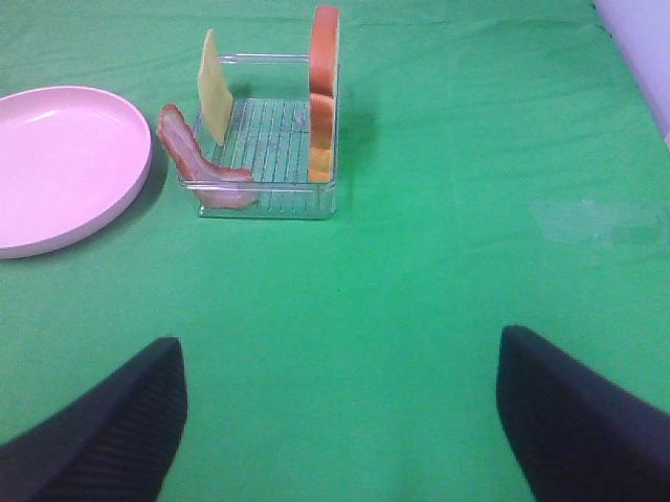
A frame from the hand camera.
Of the spot at pixel (x=173, y=451) and the spot at pixel (x=295, y=298), the one with the larger depth is the spot at pixel (x=295, y=298).
For the spot at pixel (x=411, y=391) versus the spot at pixel (x=85, y=183), the deeper object is the spot at pixel (x=85, y=183).
The spot at pixel (x=476, y=96) appears at a camera distance of 585 mm.
From the viewpoint of this photo, the spot at pixel (x=474, y=347) is 389 mm away.
The spot at pixel (x=222, y=402) has a depth from the camera of 364 mm.
